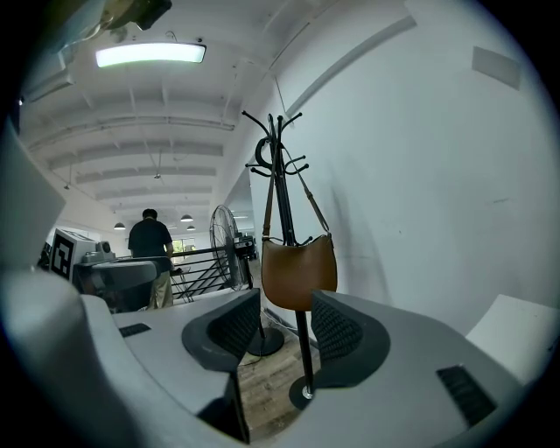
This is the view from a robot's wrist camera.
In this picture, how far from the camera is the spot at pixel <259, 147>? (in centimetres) 55.3 centimetres.
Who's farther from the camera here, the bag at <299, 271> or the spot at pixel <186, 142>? The spot at pixel <186, 142>.
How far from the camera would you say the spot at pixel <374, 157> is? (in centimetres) 55.1 centimetres.
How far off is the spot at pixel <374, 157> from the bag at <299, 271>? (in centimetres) 65.8 centimetres.
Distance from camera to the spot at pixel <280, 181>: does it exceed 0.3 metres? Yes.
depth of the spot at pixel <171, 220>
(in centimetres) 472.1 centimetres.
